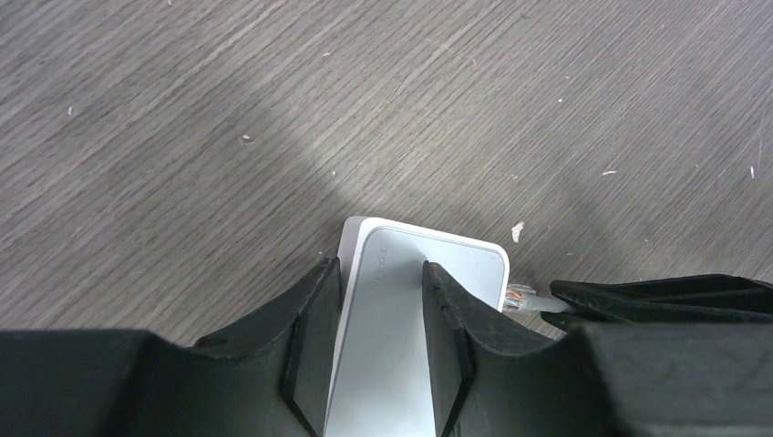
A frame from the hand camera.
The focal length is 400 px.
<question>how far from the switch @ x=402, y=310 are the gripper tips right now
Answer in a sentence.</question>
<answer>That's about 18 mm.</answer>
